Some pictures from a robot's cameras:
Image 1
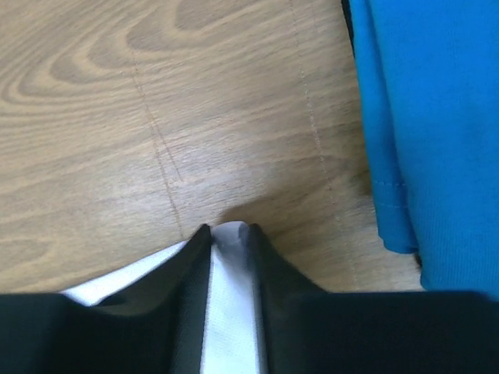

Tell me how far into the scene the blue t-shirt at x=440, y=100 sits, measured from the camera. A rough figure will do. approximately 0.09 meters
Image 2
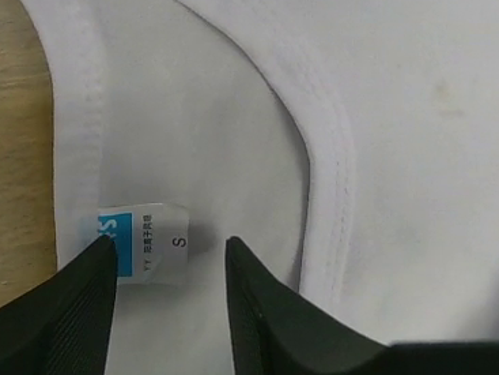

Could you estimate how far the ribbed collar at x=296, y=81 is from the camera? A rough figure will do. approximately 0.15 meters
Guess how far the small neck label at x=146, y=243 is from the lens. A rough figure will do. approximately 0.16 meters
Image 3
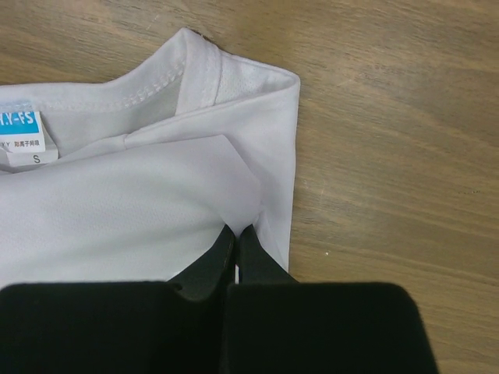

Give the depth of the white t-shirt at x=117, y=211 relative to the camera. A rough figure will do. approximately 0.14 meters
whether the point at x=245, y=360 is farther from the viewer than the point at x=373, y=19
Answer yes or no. no
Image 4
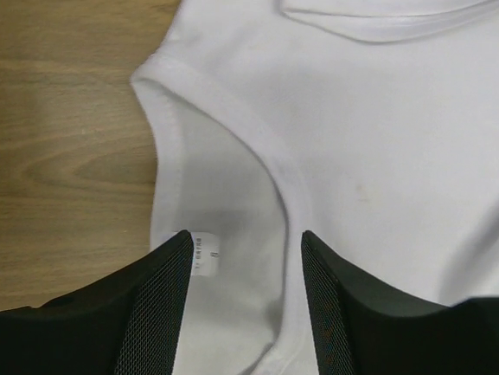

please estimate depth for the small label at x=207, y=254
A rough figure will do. approximately 0.19 meters
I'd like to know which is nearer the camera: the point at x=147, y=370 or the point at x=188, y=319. the point at x=147, y=370
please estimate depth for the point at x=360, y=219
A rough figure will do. approximately 0.20 meters
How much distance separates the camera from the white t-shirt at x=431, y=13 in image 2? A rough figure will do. approximately 0.16 meters
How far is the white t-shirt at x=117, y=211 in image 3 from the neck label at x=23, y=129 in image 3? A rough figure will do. approximately 0.05 meters
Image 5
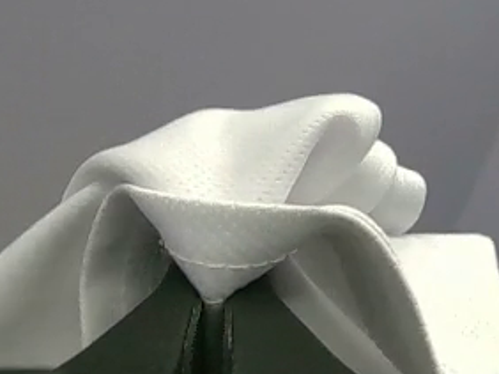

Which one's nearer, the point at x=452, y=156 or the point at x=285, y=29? the point at x=285, y=29
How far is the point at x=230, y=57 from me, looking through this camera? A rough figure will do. approximately 0.57 meters
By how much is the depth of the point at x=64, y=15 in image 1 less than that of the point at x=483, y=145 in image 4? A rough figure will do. 0.04 meters
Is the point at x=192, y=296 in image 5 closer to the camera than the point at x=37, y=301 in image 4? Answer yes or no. yes
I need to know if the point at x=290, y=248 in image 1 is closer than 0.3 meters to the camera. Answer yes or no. yes
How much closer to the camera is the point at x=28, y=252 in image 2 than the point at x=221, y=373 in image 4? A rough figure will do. 0.06 meters
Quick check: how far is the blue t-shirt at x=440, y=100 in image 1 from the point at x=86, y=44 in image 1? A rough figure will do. approximately 0.14 meters
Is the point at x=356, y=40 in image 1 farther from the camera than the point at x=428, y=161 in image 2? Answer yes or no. no
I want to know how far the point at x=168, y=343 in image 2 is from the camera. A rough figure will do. approximately 0.17 meters
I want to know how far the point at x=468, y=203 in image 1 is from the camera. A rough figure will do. approximately 0.09 meters
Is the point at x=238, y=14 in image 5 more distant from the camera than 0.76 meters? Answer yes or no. no
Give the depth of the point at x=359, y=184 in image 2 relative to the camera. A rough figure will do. approximately 0.17 meters
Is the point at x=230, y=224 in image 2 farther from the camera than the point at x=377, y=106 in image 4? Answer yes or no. no
